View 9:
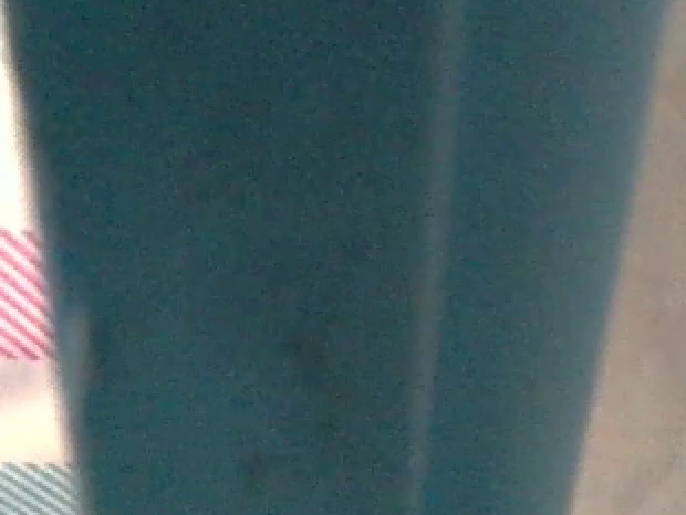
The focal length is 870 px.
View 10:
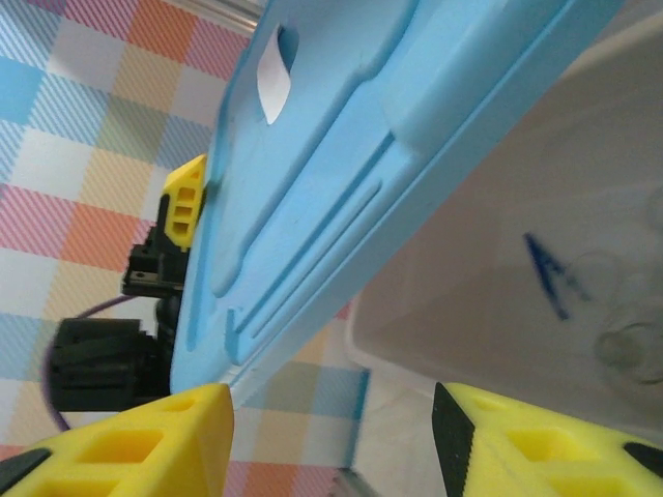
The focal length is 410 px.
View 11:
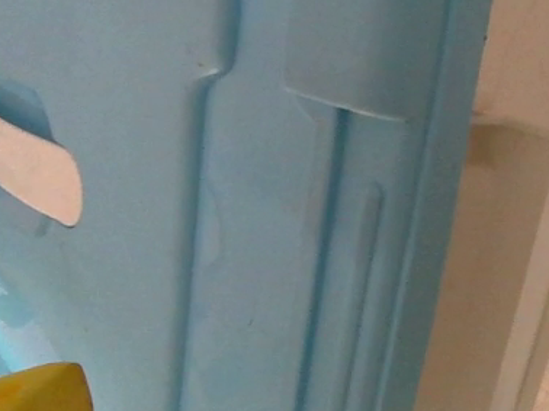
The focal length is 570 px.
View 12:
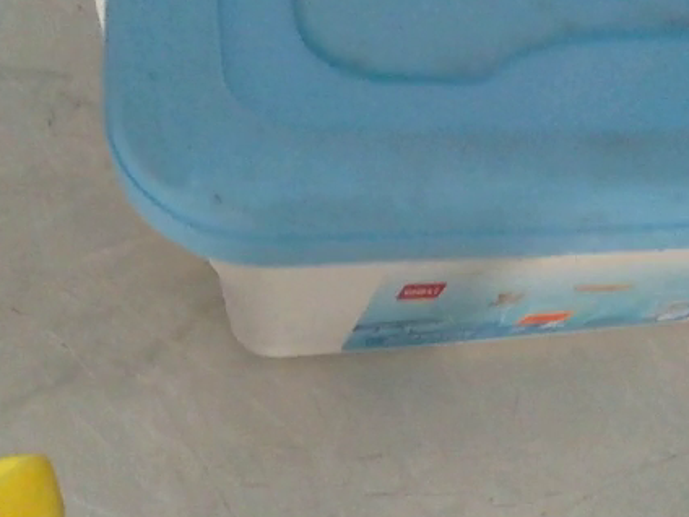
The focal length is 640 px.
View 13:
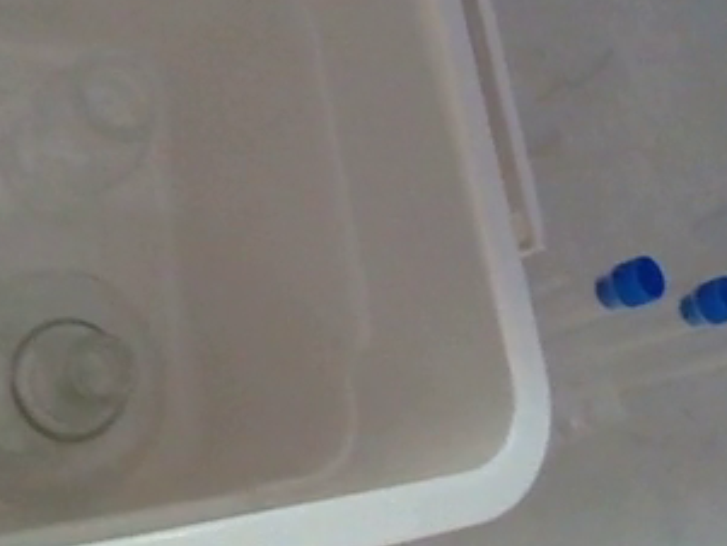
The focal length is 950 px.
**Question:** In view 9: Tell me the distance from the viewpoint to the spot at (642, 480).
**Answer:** about 0.345 metres

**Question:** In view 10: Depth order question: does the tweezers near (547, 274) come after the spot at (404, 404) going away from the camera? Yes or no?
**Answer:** no

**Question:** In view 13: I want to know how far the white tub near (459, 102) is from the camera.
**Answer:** about 0.279 metres

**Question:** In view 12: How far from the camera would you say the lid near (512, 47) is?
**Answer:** about 0.161 metres

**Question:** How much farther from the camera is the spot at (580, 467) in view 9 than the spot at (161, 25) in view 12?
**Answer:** 0.232 metres

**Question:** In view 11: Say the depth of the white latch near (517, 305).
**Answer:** about 0.105 metres

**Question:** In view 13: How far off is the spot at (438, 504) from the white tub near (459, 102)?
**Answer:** about 0.115 metres

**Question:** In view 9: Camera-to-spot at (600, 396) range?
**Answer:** about 0.370 metres

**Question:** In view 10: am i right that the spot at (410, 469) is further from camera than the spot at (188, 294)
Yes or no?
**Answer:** yes

